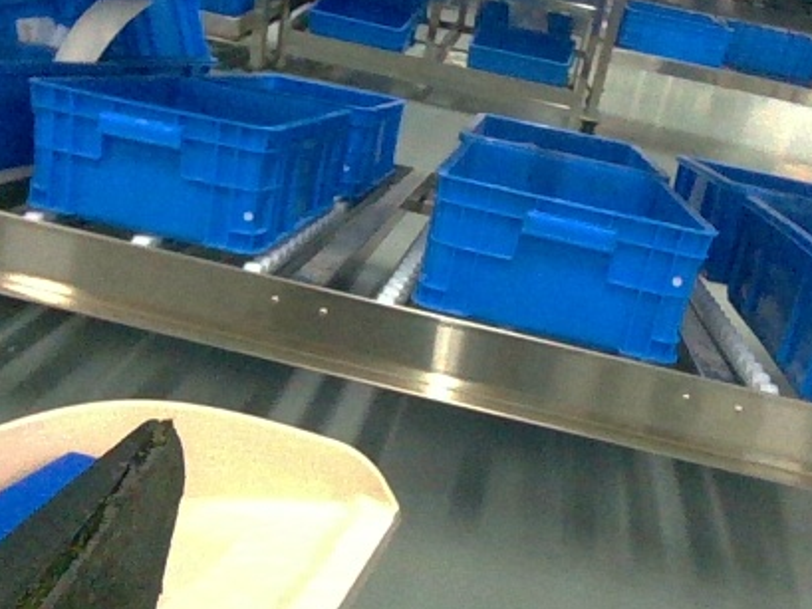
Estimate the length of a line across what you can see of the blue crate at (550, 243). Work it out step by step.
Physical size: about 30.6 cm
Edge pixels: (434, 216), (695, 277)
Size in the image = sqrt((695 - 434)^2 + (277 - 216)^2) = 268 px
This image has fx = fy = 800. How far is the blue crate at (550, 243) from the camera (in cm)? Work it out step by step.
Depth = focal length * physical size / size in the image = 800 * 30.6 / 268 = 91.3 cm
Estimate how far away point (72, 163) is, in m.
1.010
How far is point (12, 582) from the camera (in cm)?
7.3
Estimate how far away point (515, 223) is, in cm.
91.7
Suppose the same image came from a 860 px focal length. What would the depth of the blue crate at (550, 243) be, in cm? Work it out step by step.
Depth = focal length * physical size / size in the image = 860 * 30.6 / 268 = 98.2 cm
